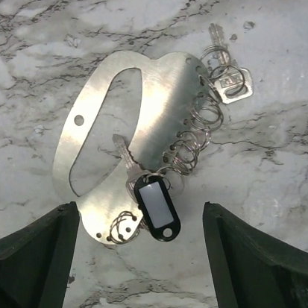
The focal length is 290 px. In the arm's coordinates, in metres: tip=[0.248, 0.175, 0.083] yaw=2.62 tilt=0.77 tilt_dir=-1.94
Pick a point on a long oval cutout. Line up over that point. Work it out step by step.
Long oval cutout: at (113, 125)
Where the gripper would land: (153, 193)
Error right in the image ≈ -0.032 m
Error up in the image ≈ 0.047 m
Image right, in the arm's axes = (cos(yaw), sin(yaw)) = (cos(2.62), sin(2.62)) = (-0.867, 0.498)
Image up, in the arm's axes = (-sin(yaw), cos(yaw)) = (-0.498, -0.867)
Move = error right × image right + error up × image up = -0.032 × (-0.867, 0.498) + 0.047 × (-0.498, -0.867) = (0.004, -0.057) m
Goal = tip + move = (0.248, 0.175) + (0.004, -0.057) = (0.252, 0.118) m
Distance to move = √(0.004² + (-0.057)²) = 0.057 m
Lined up already (within 0.02 m)? 0.057 ≥ 0.02, so no
